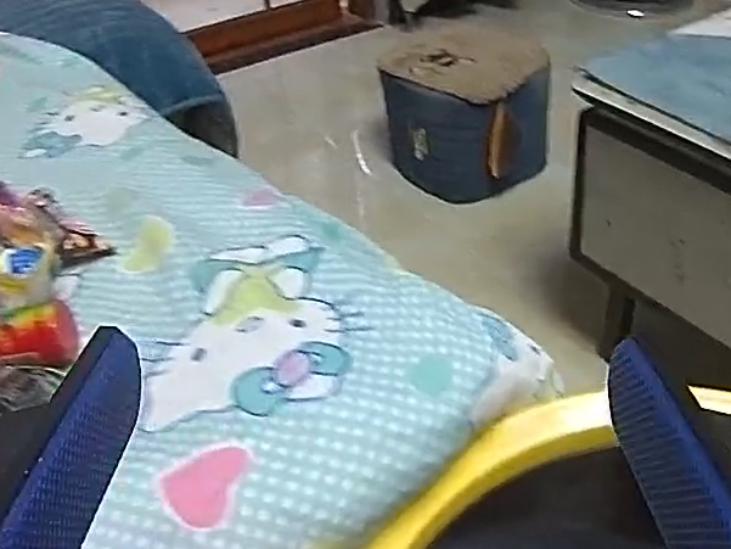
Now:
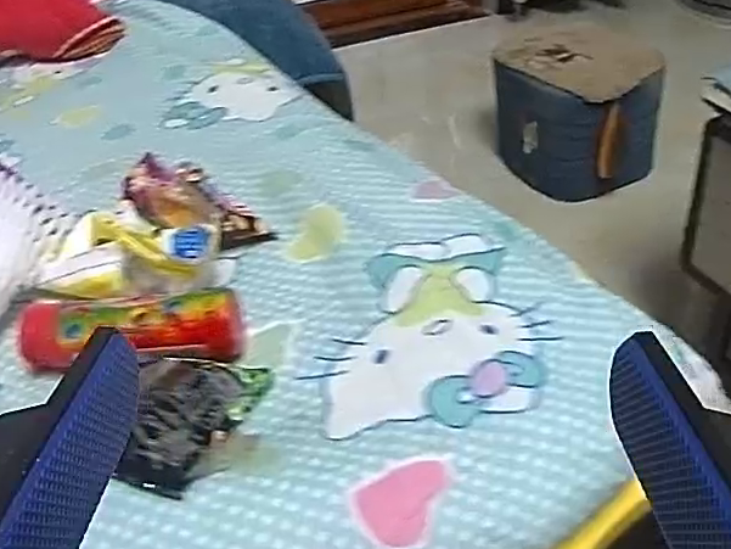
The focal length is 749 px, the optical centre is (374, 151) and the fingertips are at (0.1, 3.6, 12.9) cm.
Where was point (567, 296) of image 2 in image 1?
[380, 288]
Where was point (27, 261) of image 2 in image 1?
out of view
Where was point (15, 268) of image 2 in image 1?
out of view
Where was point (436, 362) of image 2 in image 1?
[245, 356]
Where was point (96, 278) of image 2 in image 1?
out of view
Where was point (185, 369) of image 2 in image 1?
[18, 375]
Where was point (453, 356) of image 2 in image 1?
[261, 349]
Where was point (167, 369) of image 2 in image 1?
[4, 375]
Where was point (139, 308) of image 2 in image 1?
out of view
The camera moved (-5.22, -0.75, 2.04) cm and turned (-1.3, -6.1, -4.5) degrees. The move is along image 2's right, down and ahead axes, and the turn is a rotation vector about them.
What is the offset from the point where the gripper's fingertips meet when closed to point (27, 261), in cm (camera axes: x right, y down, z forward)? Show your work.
In image 1: out of view, so can't triangulate
Estimated depth ≈ 32.2 cm
Right of the camera ≈ -16.3 cm
Down from the camera ≈ 5.1 cm
From the fingertips = (right, down, depth) - fingertips = (-16.3, 5.1, 32.2) - (0.1, 3.6, 12.9) = (-16.4, 1.5, 19.3) cm
If I closed now, would that point be between the fingertips? no
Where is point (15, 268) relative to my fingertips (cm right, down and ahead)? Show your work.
In image 1: out of view, so can't triangulate
Estimated depth ≈ 31.6 cm
Right of the camera ≈ -16.7 cm
Down from the camera ≈ 5.4 cm
From the fingertips = (right, down, depth) - fingertips = (-16.7, 5.4, 31.6) - (0.1, 3.6, 12.9) = (-16.8, 1.8, 18.7) cm
If I closed now, would that point be between the fingertips? no
